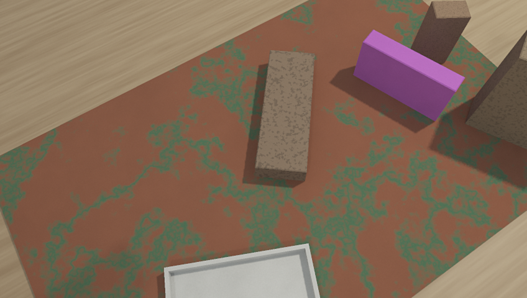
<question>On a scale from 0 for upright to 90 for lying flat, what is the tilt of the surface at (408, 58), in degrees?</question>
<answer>around 90°</answer>
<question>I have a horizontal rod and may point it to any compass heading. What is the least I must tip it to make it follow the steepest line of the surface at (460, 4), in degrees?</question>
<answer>around 0°</answer>
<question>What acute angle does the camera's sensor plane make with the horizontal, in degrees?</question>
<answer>around 26°</answer>
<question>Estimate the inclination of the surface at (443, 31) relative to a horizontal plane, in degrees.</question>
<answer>around 90°</answer>
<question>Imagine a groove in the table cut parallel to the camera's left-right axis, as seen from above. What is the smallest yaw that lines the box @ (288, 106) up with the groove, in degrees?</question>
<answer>around 84°</answer>
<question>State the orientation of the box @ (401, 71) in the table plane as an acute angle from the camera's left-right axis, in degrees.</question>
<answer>around 37°</answer>
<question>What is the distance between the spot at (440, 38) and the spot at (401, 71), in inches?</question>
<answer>around 2.2 inches</answer>
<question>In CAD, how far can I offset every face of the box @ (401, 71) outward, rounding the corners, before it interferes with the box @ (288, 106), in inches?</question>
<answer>around 1.5 inches</answer>
